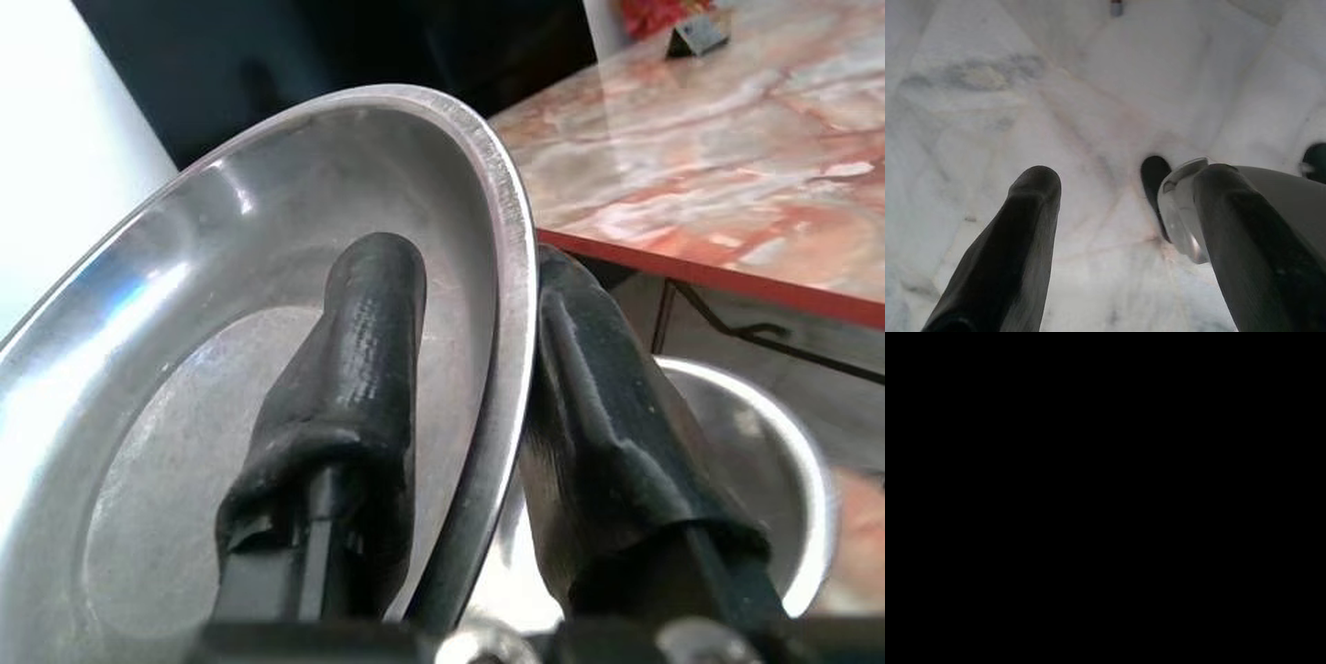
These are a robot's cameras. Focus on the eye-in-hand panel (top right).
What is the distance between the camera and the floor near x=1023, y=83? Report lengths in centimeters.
62.6 centimeters

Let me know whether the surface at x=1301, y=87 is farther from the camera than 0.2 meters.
yes

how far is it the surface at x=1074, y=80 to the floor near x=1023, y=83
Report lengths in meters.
0.119 meters

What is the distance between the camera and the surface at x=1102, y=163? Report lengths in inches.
24.3 inches

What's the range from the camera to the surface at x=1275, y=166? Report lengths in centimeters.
58.0 centimeters

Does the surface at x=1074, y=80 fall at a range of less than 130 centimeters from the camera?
yes

